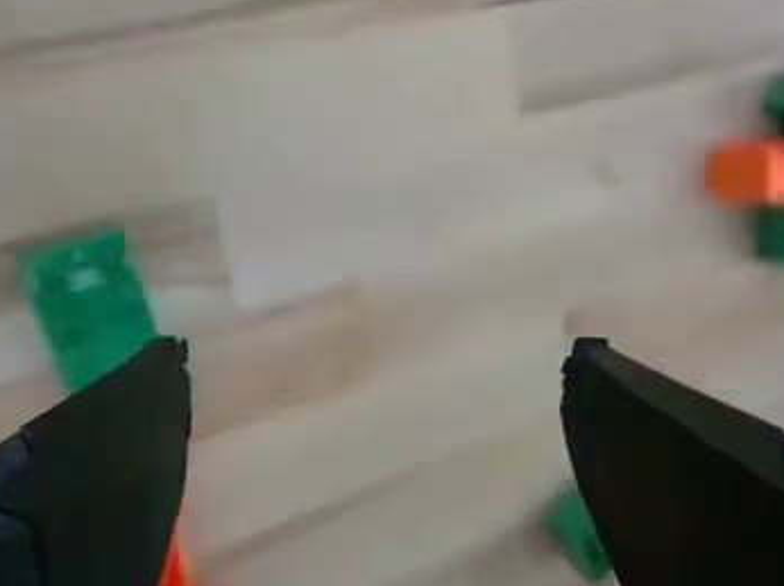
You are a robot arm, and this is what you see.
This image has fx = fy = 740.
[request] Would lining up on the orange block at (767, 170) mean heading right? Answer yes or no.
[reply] yes
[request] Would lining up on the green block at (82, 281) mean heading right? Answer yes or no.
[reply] no
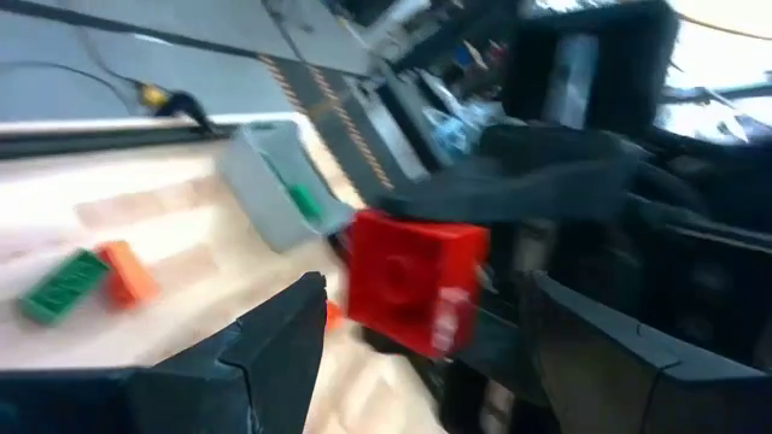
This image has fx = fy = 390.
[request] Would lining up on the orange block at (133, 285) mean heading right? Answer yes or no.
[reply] no
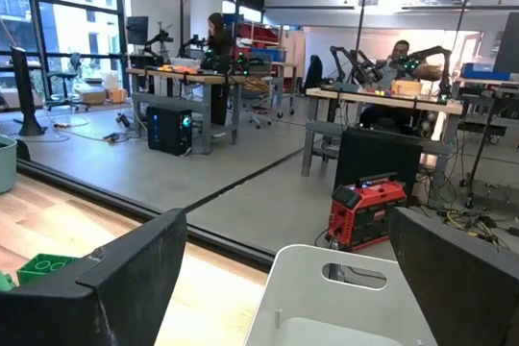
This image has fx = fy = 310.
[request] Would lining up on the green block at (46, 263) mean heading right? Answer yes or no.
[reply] no
